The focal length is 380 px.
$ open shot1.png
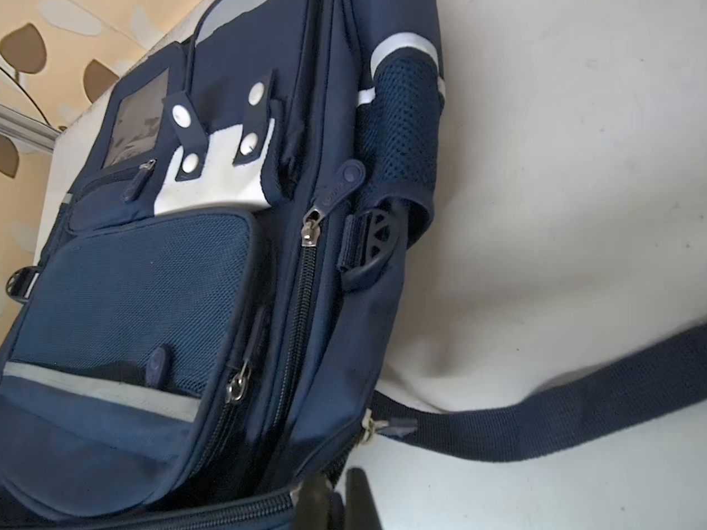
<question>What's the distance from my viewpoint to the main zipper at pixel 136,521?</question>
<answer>14.4 centimetres.</answer>
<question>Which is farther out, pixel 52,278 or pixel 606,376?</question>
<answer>Pixel 52,278.</answer>
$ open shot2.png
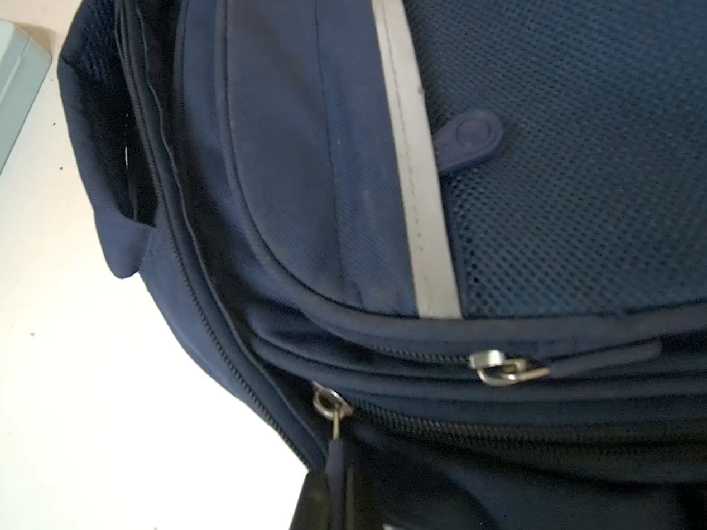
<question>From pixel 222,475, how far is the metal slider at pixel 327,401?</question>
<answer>9.9 centimetres.</answer>
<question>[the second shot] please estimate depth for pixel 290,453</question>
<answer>16.4 centimetres.</answer>
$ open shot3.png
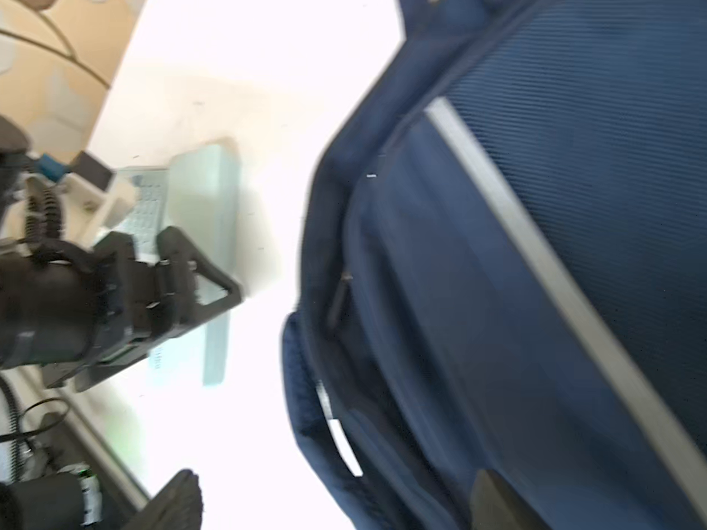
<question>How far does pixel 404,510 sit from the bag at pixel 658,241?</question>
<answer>15.2 centimetres.</answer>
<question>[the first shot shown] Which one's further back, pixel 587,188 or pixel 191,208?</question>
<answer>Pixel 191,208.</answer>
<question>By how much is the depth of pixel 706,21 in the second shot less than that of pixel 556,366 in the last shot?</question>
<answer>6.5 centimetres.</answer>
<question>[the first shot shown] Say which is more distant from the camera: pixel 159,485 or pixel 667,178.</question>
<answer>Pixel 667,178.</answer>
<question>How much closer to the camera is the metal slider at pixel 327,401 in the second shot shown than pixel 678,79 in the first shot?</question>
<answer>7.4 centimetres.</answer>
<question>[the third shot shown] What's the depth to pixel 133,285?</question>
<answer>22.7 centimetres.</answer>
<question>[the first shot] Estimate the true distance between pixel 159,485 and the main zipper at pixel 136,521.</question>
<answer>1.4 centimetres.</answer>
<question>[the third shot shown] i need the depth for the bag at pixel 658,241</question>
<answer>14.6 centimetres.</answer>
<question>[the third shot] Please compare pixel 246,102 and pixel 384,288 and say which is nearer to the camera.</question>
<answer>Pixel 384,288.</answer>
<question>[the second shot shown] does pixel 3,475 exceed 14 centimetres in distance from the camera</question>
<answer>Yes.</answer>
